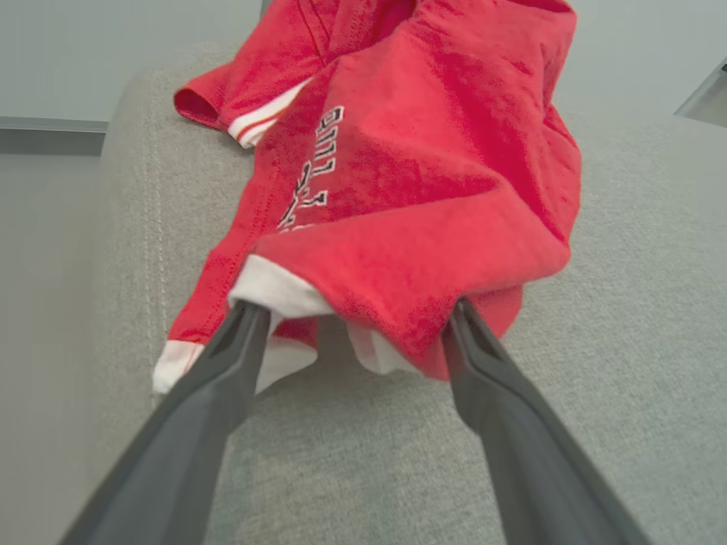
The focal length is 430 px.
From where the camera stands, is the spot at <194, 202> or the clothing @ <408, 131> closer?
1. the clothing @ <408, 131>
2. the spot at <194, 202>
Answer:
1
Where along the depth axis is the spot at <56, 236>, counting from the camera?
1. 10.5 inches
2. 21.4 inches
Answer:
2
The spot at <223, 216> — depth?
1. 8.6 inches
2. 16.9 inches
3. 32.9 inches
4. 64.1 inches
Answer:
1
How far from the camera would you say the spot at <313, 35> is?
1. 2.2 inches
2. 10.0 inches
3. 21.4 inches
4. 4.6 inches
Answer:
2
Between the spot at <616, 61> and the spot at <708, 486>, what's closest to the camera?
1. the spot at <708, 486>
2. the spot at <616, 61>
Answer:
1
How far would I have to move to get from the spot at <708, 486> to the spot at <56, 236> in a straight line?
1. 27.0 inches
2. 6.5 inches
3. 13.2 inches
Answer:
1
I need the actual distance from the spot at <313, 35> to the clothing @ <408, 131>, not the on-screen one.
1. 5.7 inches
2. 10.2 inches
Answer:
1
